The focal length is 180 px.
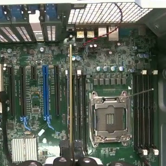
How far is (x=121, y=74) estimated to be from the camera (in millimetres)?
352

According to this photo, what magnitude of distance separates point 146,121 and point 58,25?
24.2 centimetres

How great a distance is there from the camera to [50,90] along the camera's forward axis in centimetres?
33.1

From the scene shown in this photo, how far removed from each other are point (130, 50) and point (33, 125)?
0.746 ft

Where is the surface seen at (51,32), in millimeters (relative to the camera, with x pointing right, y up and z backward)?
(-46, 75, -267)

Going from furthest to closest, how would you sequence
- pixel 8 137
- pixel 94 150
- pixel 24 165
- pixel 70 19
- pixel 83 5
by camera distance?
pixel 94 150, pixel 8 137, pixel 70 19, pixel 83 5, pixel 24 165

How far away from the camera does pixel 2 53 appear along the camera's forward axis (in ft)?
1.04

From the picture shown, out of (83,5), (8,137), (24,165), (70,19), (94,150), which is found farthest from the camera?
(94,150)

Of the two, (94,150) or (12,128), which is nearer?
(12,128)

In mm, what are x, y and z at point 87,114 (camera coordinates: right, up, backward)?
(8, -59, -341)

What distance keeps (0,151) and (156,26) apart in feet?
1.10

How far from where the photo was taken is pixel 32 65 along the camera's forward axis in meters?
0.33

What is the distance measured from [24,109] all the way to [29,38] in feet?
0.41

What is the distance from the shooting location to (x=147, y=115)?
1.172ft

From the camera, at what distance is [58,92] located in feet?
1.07

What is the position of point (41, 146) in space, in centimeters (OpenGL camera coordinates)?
(-7.7, -11.7, -32.8)

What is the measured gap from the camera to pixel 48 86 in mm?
327

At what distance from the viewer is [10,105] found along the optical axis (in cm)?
31.1

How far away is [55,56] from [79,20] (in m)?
0.08

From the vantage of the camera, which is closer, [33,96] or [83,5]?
[83,5]

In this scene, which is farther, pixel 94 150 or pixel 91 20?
pixel 94 150

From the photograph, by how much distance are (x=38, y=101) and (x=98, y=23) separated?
0.562ft

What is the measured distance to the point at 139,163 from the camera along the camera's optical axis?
0.36 meters
